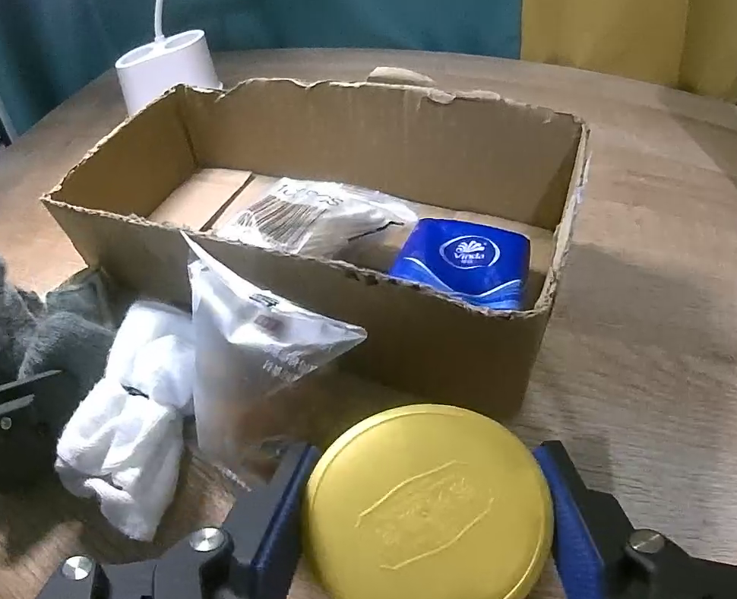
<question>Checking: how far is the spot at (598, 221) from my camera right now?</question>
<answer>23.8 centimetres</answer>
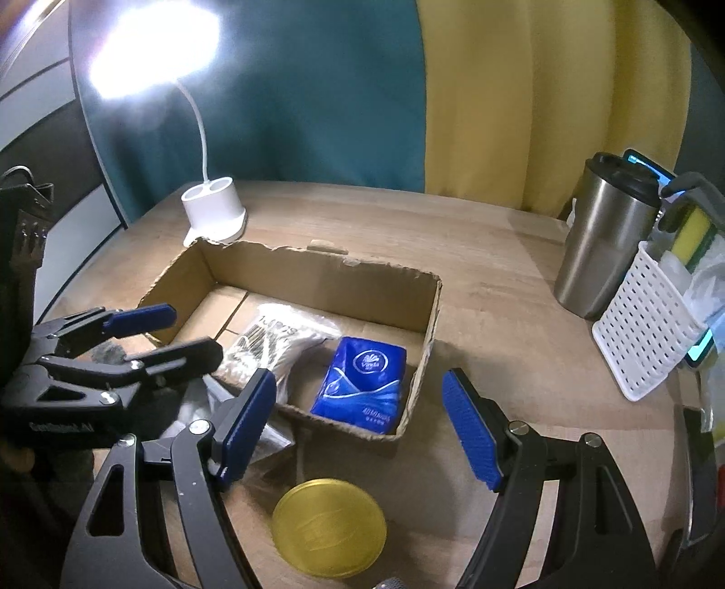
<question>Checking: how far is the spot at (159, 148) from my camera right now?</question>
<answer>48.7 centimetres</answer>
